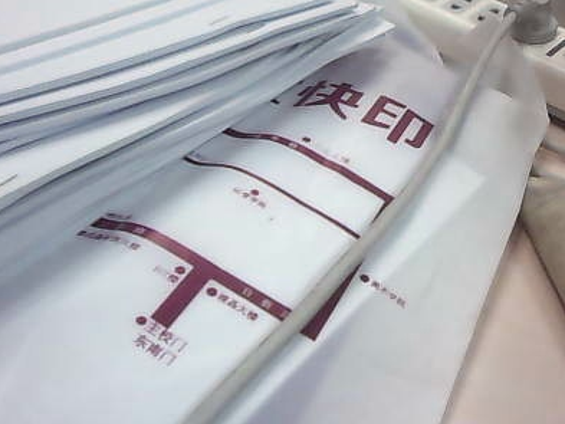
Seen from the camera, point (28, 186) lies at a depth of 20.9 centimeters.
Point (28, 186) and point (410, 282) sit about 14.8 centimeters from each other.
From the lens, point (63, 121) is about 22.5 centimeters away.
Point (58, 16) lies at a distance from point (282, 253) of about 12.6 centimeters.
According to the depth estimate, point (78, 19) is 25.5 centimeters from the camera.
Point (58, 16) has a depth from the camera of 25.5 centimeters.
